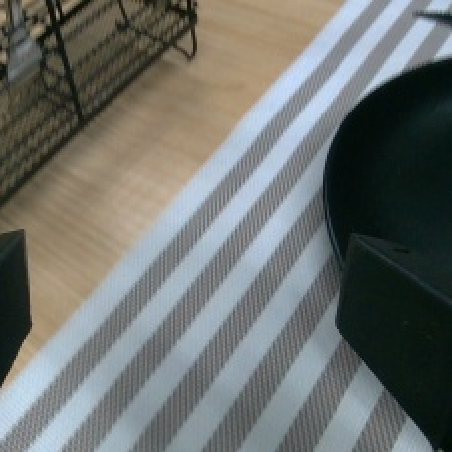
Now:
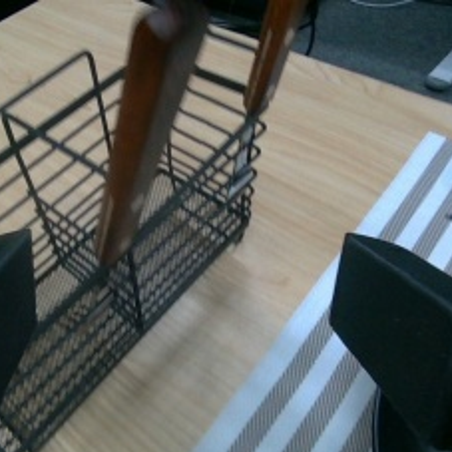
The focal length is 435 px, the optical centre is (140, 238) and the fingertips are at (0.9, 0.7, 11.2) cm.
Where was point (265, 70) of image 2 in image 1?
out of view
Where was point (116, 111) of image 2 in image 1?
out of view
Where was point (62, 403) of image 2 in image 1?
out of view
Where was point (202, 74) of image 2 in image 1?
out of view
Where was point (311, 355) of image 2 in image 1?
[267, 145]
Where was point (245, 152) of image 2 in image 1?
out of view
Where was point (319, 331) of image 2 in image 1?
[275, 125]
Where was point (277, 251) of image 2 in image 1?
[233, 62]
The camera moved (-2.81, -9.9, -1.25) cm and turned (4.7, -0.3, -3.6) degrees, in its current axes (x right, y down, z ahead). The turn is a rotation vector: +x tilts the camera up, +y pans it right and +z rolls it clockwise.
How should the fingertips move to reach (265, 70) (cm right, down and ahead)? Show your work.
Same point in image 1: out of view, so can't triangulate
Depth ~ 17.9 cm
Right of the camera = (x - centre x) * depth / focal length = (265 - 140) * 17.9 / 435 = 5.1 cm
Down from the camera = (y - centre y) * depth / focal length = (70 - 238) * 17.9 / 435 = -6.9 cm
From the fingertips = (right, down, depth) - fingertips = (5.1, -6.9, 17.9) - (0.9, 0.7, 11.2) = (4.2, -7.6, 6.7) cm
Between the fingers? no
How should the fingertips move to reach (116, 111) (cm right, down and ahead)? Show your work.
Same point in image 1: out of view, so can't triangulate
Depth ~ 10.9 cm
Right of the camera = (x - centre x) * depth / focal length = (116 - 140) * 10.9 / 435 = -0.6 cm
Down from the camera = (y - centre y) * depth / focal length = (111 - 238) * 10.9 / 435 = -3.2 cm
From the fingertips = (right, down, depth) - fingertips = (-0.6, -3.2, 10.9) - (0.9, 0.7, 11.2) = (-1.5, -3.9, -0.3) cm
Between the fingers? no
